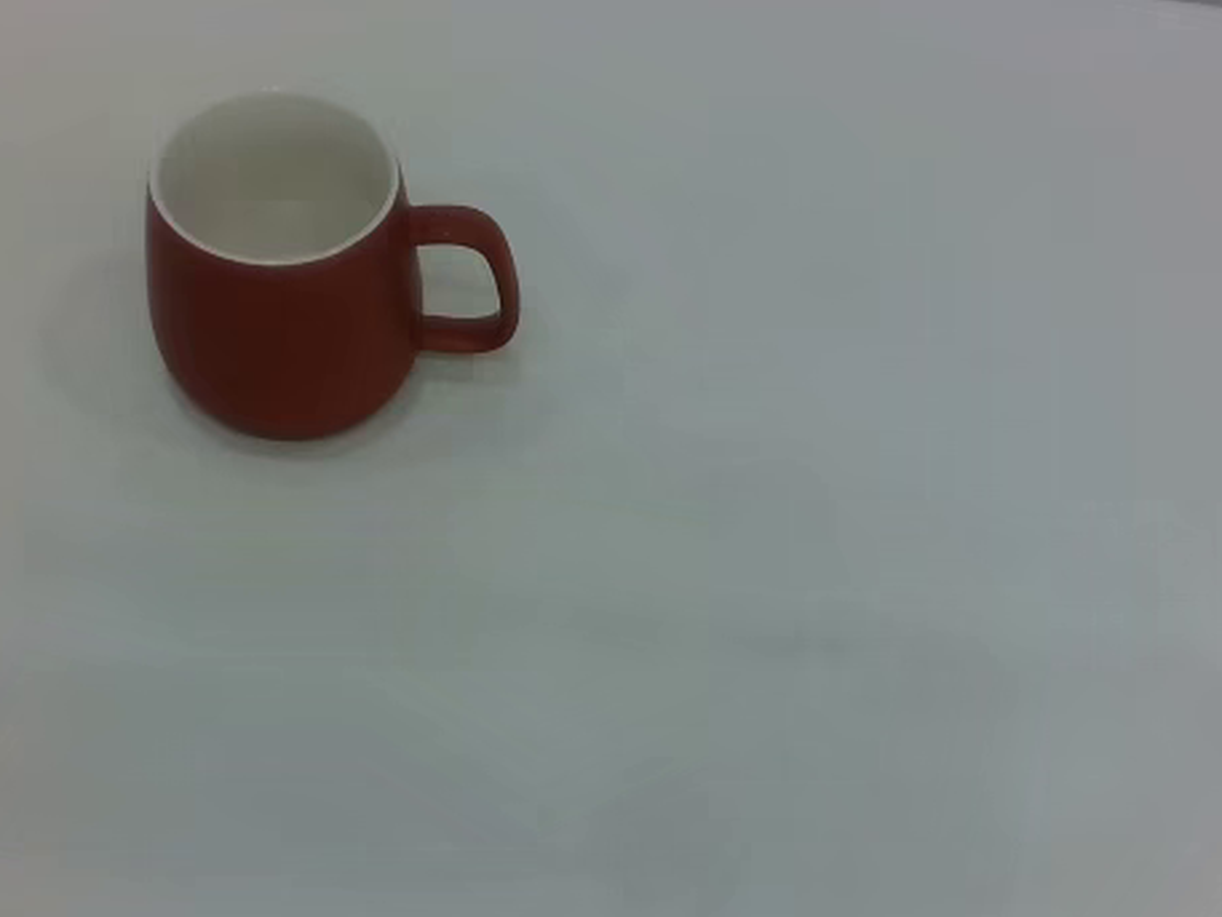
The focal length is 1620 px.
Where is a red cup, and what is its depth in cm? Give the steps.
Pixel: (284, 233)
Edges: (229, 103), (387, 397)
Apparent size = sqrt((387 - 229)^2 + (397 - 103)^2) = 334 px
Actual size ≈ 10.2 cm
Distance from the camera = focal length * actual size / apparent size = 1620 * 10.2 / 334 = 49.5 cm
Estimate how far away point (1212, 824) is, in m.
0.48
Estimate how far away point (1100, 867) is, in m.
0.47
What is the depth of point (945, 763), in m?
0.48
